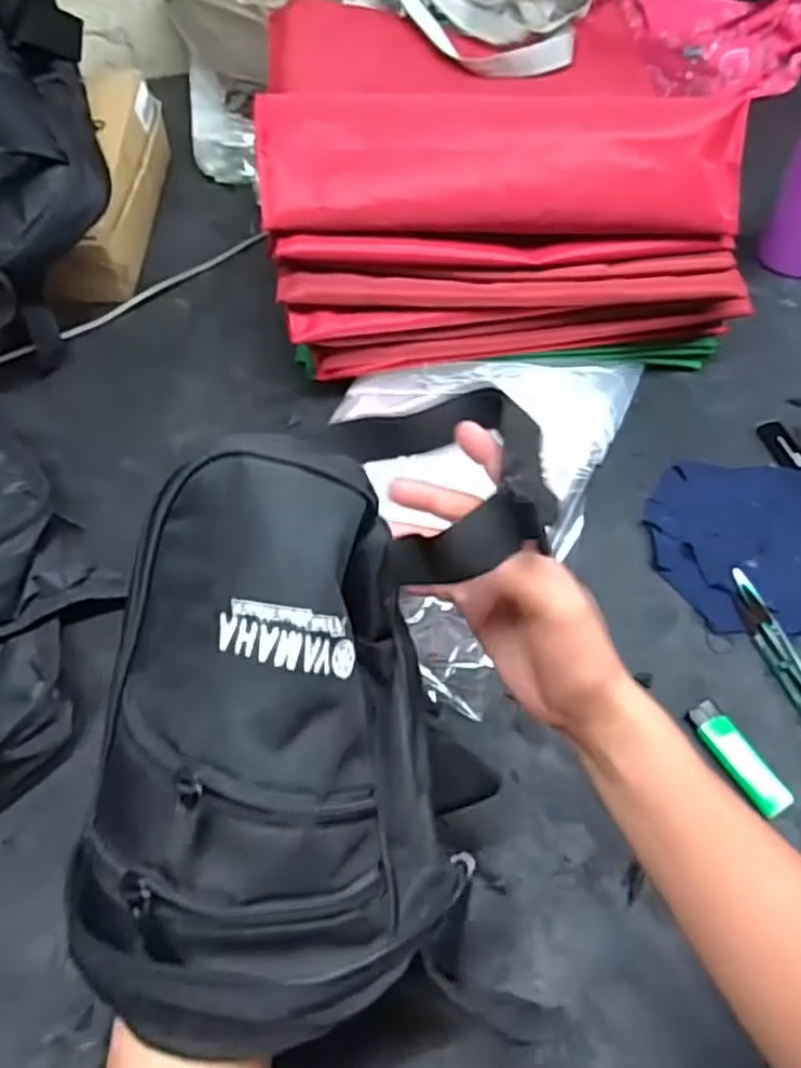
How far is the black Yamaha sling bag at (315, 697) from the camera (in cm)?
31.6
